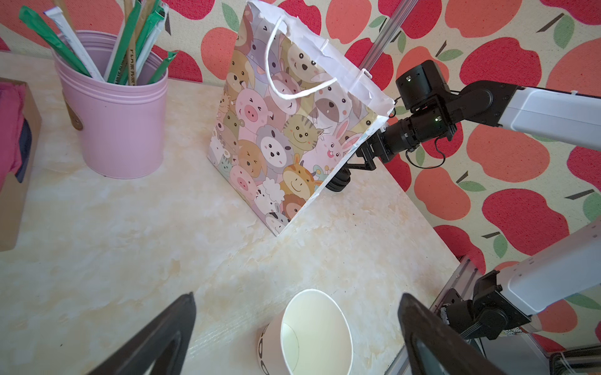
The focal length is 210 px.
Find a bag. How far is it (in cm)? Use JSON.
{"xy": [303, 107], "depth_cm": 27.1}
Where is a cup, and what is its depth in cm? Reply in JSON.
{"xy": [305, 341], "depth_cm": 31.1}
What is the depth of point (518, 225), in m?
0.597
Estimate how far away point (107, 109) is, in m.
0.246
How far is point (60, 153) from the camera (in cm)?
31.0
